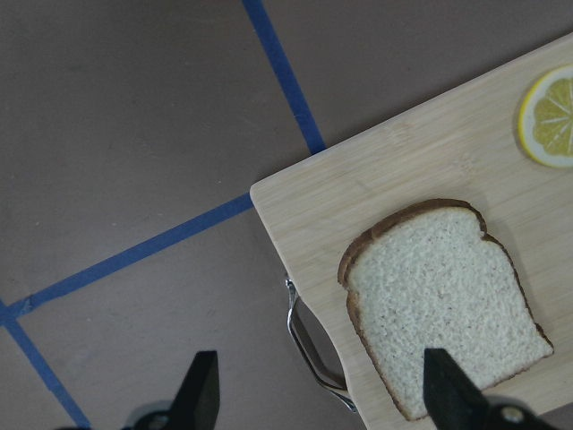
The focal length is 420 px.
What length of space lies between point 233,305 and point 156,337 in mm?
59

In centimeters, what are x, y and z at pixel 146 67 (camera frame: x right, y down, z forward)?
(-8.2, -8.5, 24.1)

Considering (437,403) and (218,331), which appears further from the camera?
(218,331)

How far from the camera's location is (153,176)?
0.847 feet

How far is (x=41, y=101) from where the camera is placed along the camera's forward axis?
0.801 feet

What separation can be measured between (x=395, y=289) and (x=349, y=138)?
96 mm

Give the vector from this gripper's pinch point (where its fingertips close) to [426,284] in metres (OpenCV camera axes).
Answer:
(0.072, -0.016, 0.092)

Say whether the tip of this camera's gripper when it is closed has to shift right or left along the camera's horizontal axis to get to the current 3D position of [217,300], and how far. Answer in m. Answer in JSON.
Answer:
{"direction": "left", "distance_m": 0.060}

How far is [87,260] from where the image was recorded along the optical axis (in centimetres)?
27.2

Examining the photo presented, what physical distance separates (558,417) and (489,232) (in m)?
0.173

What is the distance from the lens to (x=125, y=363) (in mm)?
293

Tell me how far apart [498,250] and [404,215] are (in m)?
0.059

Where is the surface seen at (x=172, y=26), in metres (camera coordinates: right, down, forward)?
(-0.066, -0.107, 0.235)

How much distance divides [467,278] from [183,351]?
0.639 feet

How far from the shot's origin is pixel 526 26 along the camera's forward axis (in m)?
0.240

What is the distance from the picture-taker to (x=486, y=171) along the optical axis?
0.247 meters

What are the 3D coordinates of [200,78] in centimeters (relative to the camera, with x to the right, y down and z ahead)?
(-5.2, -8.0, 24.3)

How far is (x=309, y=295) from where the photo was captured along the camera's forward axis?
266 mm

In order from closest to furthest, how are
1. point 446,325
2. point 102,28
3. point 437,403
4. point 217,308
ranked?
point 437,403 → point 102,28 → point 446,325 → point 217,308

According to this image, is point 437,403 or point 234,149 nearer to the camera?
point 437,403

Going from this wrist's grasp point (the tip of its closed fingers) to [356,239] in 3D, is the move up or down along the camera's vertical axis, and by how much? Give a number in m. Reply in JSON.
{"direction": "up", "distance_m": 0.043}

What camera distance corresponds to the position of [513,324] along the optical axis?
26.0 centimetres

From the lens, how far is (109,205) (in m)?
0.262

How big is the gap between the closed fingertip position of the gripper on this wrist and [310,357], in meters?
0.142

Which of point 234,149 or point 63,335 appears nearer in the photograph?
point 234,149

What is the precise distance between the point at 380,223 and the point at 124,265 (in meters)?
0.167

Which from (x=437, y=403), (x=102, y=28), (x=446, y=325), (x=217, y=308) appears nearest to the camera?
(x=437, y=403)
